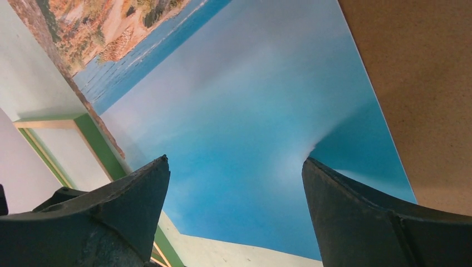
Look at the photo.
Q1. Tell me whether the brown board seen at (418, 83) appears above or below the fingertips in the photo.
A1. Above.

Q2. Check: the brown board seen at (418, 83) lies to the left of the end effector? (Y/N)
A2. N.

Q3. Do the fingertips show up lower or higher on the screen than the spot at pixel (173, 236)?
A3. Higher.

